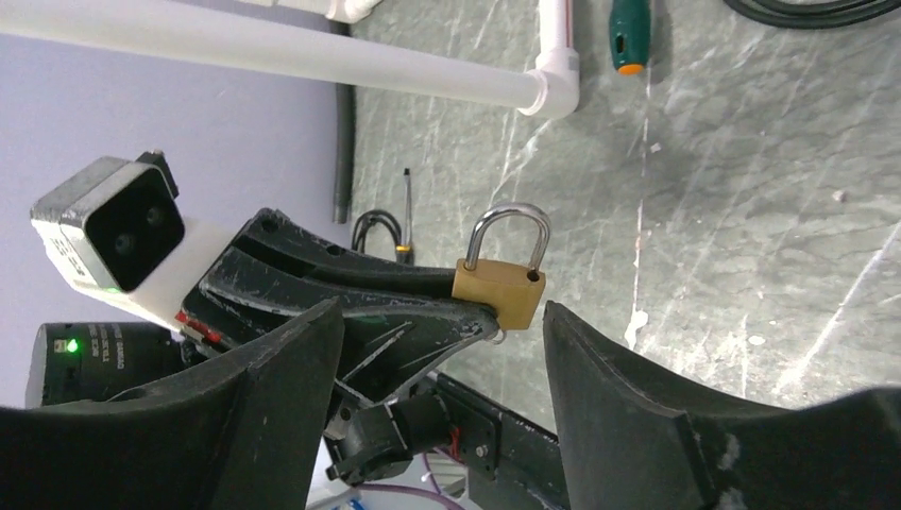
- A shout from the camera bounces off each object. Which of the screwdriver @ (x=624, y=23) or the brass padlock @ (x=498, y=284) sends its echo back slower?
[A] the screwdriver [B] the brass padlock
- A
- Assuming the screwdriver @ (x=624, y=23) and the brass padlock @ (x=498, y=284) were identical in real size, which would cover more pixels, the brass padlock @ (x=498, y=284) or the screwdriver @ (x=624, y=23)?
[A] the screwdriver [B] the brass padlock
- B
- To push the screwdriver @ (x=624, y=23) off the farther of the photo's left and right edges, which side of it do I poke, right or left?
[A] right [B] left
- A
